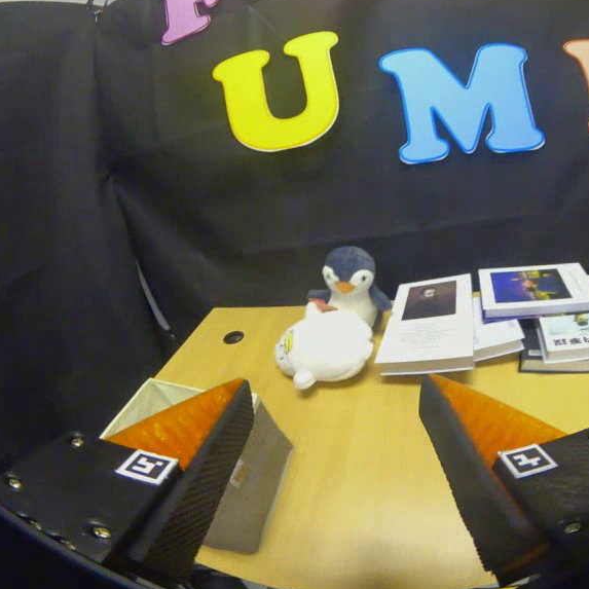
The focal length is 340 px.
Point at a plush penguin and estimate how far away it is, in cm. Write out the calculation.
Position in the image: (354, 297)
Edges: (322, 269), (387, 297)
Size in the image = √((387 - 322)² + (297 - 269)²) = 71 px
True size ≈ 14.5 cm
Depth = focal length · true size / size in the image = 340 · 14.5 / 71 = 69.4 cm
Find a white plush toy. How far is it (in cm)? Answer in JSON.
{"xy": [327, 345], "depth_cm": 55.9}
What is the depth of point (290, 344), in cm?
58.3
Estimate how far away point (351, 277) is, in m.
0.631
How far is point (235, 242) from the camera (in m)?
0.929
